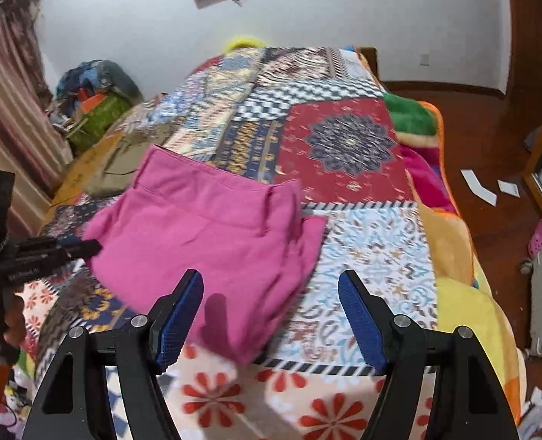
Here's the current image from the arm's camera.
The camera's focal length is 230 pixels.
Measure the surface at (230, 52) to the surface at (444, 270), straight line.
Approx. 34.3 inches
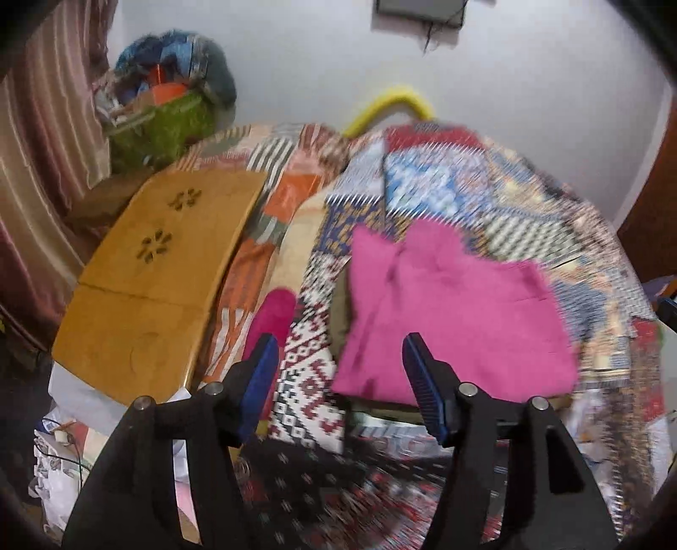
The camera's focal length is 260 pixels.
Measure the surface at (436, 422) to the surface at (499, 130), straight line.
Approx. 61.3 inches
